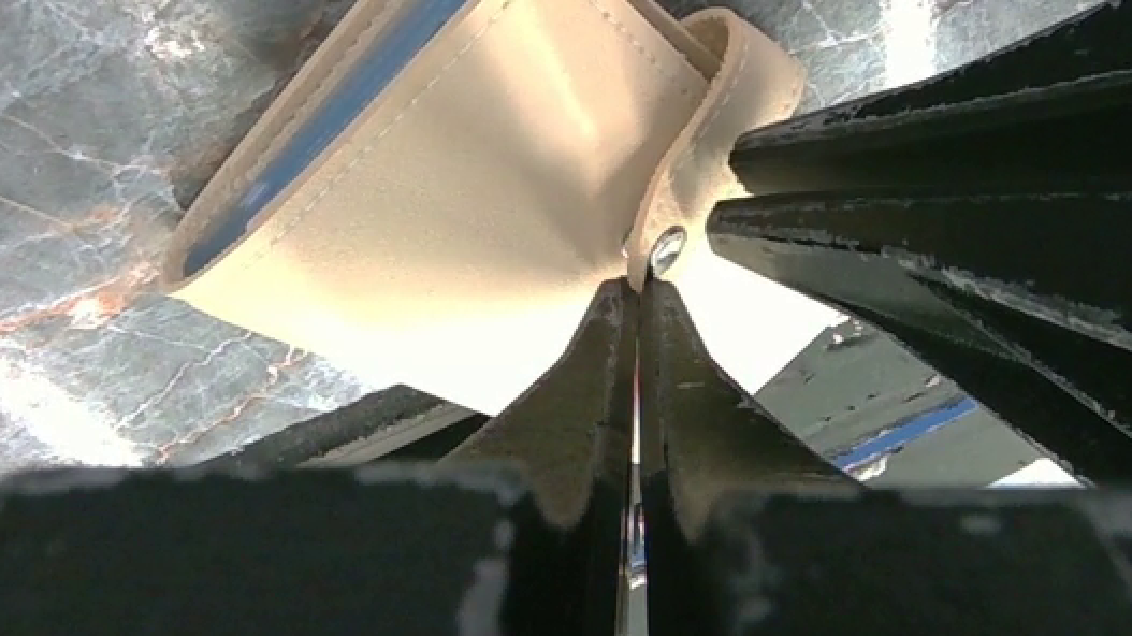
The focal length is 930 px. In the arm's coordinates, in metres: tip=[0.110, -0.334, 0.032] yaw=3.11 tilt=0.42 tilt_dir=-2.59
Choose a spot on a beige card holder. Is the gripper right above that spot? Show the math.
Beige card holder: pixel (531, 153)
Spot straight below the gripper: (589, 211)
Offset right in the picture: about -0.013 m
Offset up in the picture: about 0.029 m
Picture right, in the arm's axes = (cos(yaw), sin(yaw)) = (cos(3.11), sin(3.11)) = (-1.000, 0.032)
Picture up, in the arm's axes = (-sin(yaw), cos(yaw)) = (-0.032, -1.000)
Move = offset right * picture right + offset up * picture up = -0.013 * (-1.000, 0.032) + 0.029 * (-0.032, -1.000) = (0.012, -0.029) m
Target = tip + move = (0.110, -0.334) + (0.012, -0.029) = (0.122, -0.363) m
Distance to move = sqrt(0.012^2 + (-0.029)^2) = 0.031 m
Lined up (within 0.02 m)? 0.031 >= 0.02, so no
